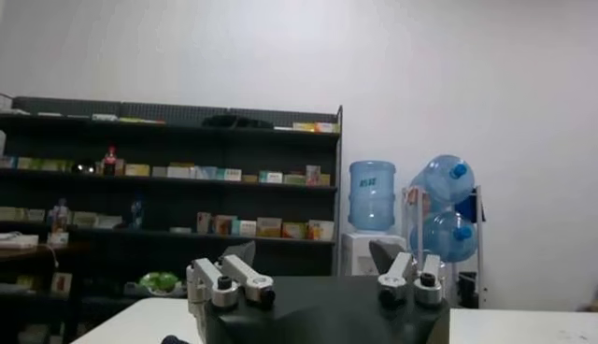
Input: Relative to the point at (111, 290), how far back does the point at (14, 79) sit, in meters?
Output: Roughly 0.4 metres.
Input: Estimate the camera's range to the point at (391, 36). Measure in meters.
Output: Roughly 2.2 metres.
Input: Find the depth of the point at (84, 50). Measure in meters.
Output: Roughly 2.2 metres.
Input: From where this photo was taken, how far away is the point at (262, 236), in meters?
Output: Roughly 1.9 metres.
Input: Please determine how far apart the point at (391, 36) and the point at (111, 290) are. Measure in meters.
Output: Roughly 2.4 metres.
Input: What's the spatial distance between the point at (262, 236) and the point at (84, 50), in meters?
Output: Roughly 1.8 metres.
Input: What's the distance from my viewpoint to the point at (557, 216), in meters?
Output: Roughly 2.1 metres.
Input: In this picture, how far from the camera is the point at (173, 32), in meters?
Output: Roughly 2.2 metres.
